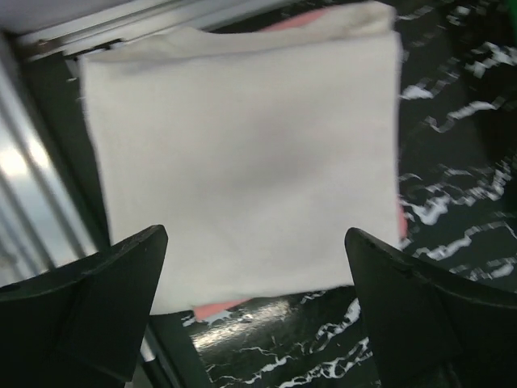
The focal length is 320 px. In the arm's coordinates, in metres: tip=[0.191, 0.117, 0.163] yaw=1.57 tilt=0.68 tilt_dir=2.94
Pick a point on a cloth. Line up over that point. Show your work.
Cloth: pixel (254, 149)
Going straight down, the gripper lands at: (233, 189)
Error right in the picture ≈ 0.018 m
Error up in the picture ≈ 0.035 m
Picture right, in the arm's axes = (cos(yaw), sin(yaw)) = (cos(1.57), sin(1.57)) = (0.001, 1.000)
Picture up, in the arm's axes = (-sin(yaw), cos(yaw)) = (-1.000, 0.001)
Move = error right × picture right + error up × picture up = 0.018 × (0.001, 1.000) + 0.035 × (-1.000, 0.001) = (-0.035, 0.018) m
Goal = tip + move = (0.191, 0.117) + (-0.035, 0.018) = (0.156, 0.135) m
Length of the move = √((-0.035)² + 0.018²) = 0.039 m
Lined up already (within 0.02 m)? 0.039 ≥ 0.02, so no
